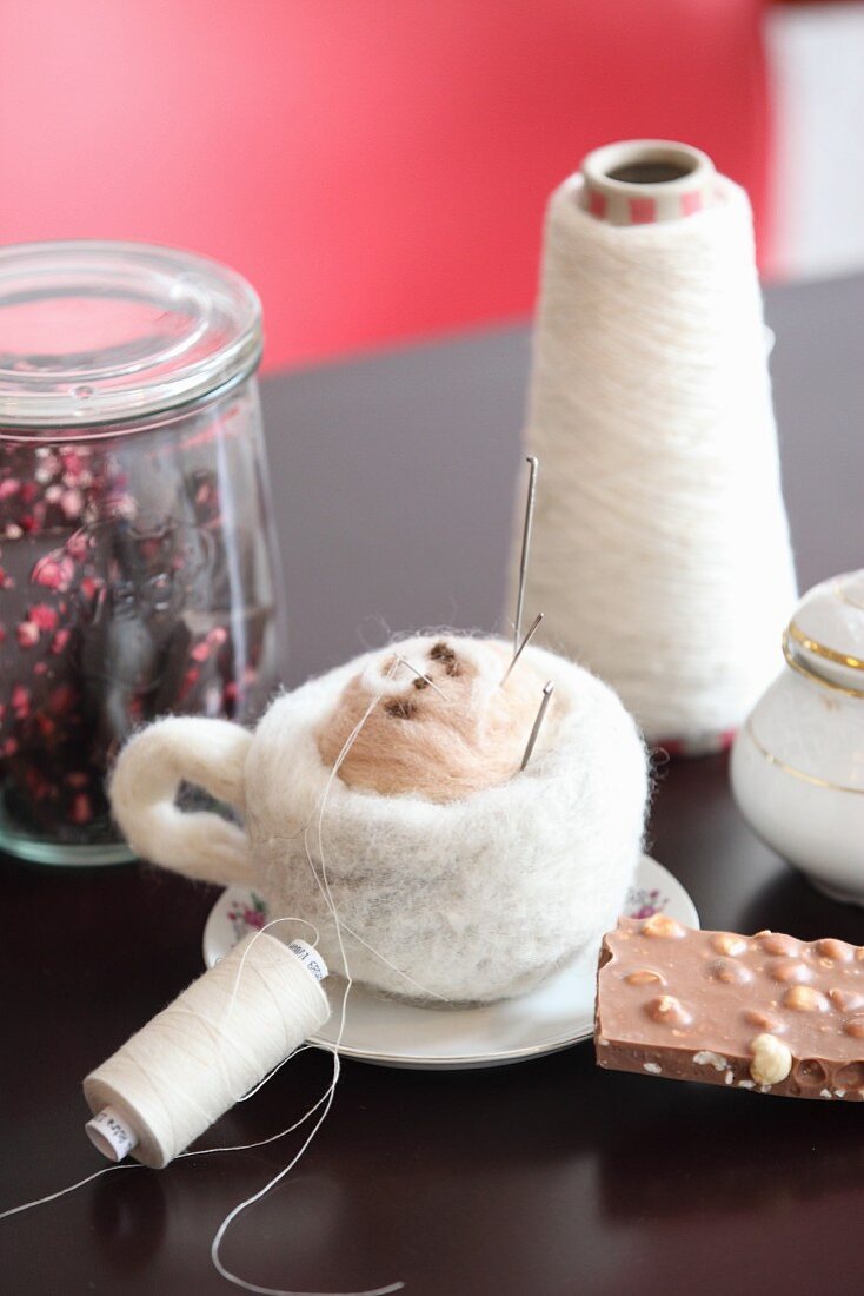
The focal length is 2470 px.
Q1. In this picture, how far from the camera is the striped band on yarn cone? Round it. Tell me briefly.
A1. About 0.81 m.

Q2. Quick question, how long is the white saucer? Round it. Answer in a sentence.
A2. I'd guess 0.14 m.

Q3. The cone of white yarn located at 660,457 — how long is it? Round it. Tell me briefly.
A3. About 0.20 m.

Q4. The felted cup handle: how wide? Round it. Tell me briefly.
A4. About 0.04 m across.

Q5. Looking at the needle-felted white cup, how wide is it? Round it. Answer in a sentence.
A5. It's about 0.10 m across.

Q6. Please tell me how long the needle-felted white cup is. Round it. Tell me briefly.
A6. 0.15 m.

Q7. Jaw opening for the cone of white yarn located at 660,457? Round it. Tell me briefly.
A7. 0.08 m, roughly.

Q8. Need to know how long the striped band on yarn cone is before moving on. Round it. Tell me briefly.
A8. 0.04 m, roughly.

